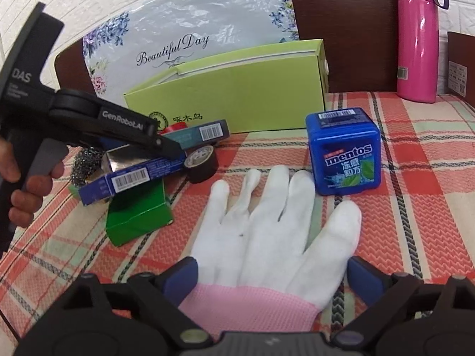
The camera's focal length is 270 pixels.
Q1. Please compare the pink cuff at pixel <218, 308> and the pink bottle at pixel <418, 52> and say which is nearer to the camera.
A1. the pink cuff

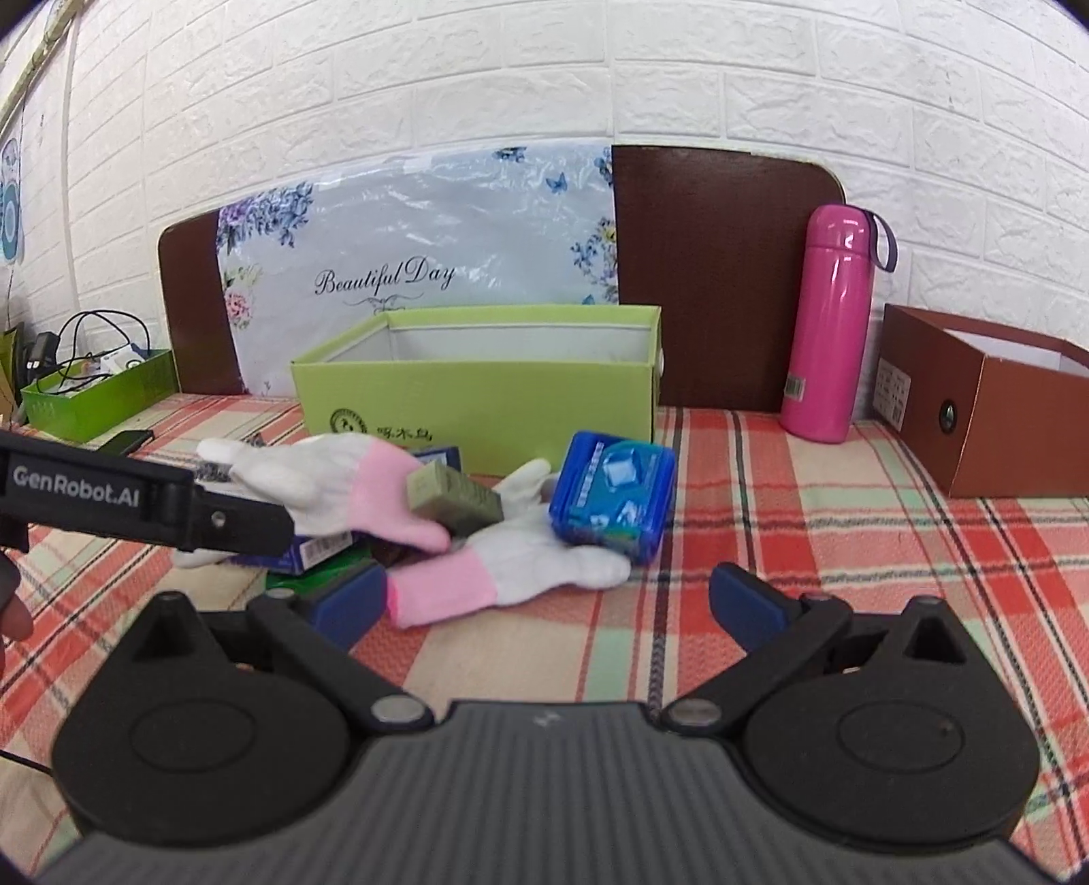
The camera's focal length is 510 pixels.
Q2. Please compare the small box at pixel <614, 489> and the brown box at pixel <943, 397> and say which is nearer to the camera.
A2. the small box

